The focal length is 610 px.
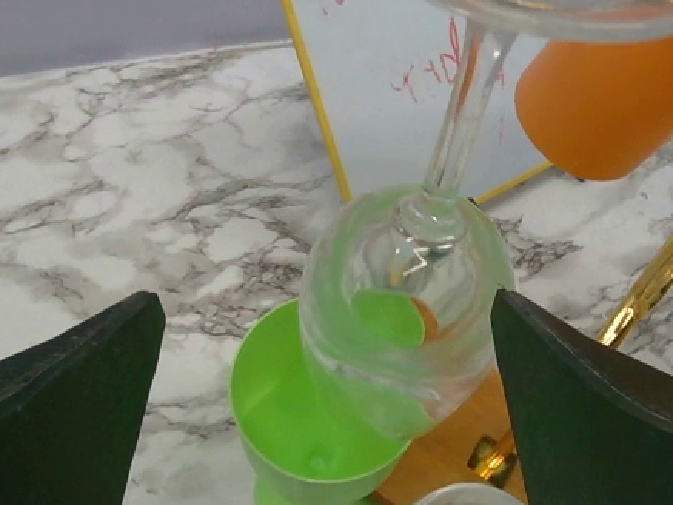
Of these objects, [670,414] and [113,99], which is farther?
[113,99]

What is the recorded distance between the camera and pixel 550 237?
1.711 feet

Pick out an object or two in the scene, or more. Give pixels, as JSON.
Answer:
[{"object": "hanging clear glass", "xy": [404, 314]}]

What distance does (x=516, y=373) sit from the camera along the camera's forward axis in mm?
128

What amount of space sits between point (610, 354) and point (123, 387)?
94mm

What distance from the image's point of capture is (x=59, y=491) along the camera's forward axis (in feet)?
0.33

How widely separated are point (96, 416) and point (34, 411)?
0.073 feet

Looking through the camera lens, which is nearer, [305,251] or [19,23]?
[305,251]

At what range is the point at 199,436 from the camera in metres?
0.40

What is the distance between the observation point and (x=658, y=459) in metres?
0.07

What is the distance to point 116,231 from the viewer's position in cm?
49.2

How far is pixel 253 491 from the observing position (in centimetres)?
38.1

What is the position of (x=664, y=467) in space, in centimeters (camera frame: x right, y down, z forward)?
(3.7, 2.4, 6.8)

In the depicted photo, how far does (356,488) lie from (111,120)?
0.45m

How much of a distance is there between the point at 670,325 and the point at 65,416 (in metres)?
0.49

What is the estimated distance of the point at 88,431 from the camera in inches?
4.33

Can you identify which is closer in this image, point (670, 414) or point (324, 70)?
point (670, 414)

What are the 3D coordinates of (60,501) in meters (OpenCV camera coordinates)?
(-0.045, 0.040, 0.100)
